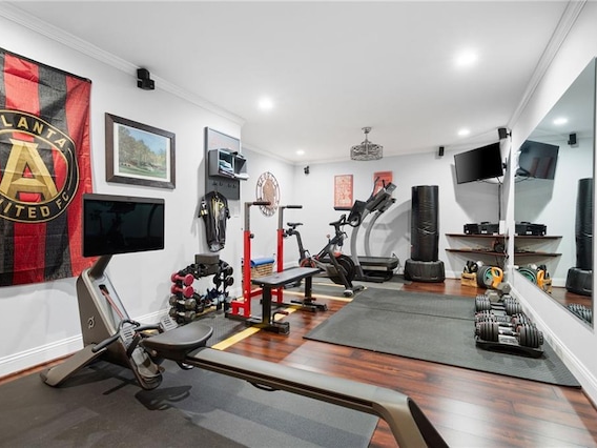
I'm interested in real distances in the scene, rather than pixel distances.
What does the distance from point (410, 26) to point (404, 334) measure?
113 inches

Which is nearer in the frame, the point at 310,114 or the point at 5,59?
the point at 5,59

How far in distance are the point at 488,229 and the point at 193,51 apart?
5732mm

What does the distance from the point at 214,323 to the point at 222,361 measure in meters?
1.82

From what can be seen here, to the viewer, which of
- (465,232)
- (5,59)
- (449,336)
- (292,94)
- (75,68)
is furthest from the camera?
(465,232)

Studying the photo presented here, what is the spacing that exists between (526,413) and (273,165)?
21.0ft

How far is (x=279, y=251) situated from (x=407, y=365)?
2139 millimetres

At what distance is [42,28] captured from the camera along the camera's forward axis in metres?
2.45

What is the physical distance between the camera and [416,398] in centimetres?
209

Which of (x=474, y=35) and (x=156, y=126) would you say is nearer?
(x=474, y=35)

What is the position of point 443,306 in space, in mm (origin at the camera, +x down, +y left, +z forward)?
(1136, -1980, 4354)

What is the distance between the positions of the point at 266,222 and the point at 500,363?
5049 millimetres

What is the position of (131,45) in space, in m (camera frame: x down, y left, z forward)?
(-1.67, 1.57, 2.83)

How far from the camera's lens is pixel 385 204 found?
19.6 feet

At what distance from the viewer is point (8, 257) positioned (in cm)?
224

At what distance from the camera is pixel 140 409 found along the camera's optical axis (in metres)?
1.87

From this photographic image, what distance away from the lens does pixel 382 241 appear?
736 cm

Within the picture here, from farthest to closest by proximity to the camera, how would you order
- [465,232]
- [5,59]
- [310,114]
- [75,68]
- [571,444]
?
[465,232], [310,114], [75,68], [5,59], [571,444]

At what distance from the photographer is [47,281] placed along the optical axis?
97.7 inches

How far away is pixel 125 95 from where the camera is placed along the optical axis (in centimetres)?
314

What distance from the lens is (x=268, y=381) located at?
164 cm

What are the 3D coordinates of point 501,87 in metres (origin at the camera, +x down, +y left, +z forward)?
(-1.66, -2.48, 3.90)

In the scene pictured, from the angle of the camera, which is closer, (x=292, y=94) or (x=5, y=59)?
(x=5, y=59)
